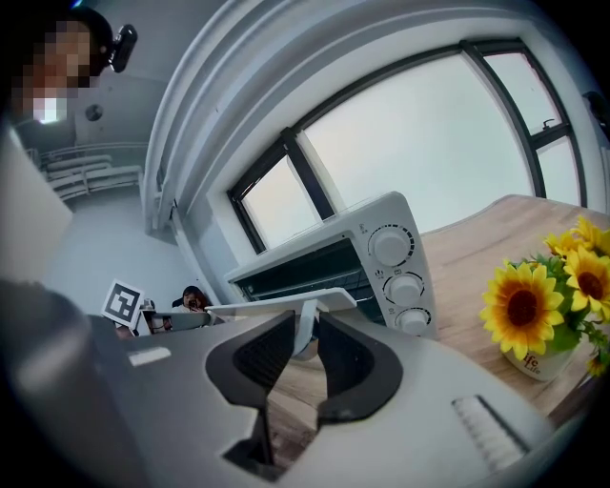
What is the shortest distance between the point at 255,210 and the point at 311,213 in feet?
2.072

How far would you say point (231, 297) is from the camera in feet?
5.302

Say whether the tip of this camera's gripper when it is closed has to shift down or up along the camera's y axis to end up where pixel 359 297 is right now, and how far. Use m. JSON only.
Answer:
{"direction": "down", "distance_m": 0.039}

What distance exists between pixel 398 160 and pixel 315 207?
698 millimetres

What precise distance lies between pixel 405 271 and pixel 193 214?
2067mm

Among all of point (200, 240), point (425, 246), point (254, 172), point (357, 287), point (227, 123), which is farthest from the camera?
point (200, 240)

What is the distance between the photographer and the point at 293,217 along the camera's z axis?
4.222 ft

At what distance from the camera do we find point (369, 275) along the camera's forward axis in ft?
0.588

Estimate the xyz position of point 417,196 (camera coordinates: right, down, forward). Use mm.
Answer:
(725, -287, 785)

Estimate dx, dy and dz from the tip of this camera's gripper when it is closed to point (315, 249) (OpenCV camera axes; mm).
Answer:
(18, -40, 99)

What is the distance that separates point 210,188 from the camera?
1173 millimetres

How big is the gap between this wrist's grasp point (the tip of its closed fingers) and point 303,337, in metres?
0.024

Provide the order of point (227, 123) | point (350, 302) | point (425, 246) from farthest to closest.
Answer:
point (227, 123)
point (425, 246)
point (350, 302)

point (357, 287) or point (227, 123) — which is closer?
point (357, 287)

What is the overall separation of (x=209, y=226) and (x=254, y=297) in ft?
4.581

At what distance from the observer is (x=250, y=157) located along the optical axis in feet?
3.587

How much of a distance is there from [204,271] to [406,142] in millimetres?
2368

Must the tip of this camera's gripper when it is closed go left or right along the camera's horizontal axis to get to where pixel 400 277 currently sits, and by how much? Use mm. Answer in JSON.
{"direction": "right", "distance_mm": 123}

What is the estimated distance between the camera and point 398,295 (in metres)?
0.158

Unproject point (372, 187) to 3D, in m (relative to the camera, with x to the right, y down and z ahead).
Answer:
(0.445, -0.366, 0.905)

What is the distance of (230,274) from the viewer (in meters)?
0.321

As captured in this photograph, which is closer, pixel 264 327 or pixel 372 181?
pixel 264 327

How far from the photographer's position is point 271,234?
147.3 centimetres

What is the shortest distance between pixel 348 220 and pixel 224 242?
4.705 ft

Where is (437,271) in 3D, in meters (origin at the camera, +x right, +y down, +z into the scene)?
(0.377, 0.089, 0.325)

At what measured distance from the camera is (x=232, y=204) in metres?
1.438

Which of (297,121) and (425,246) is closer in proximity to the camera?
(425,246)
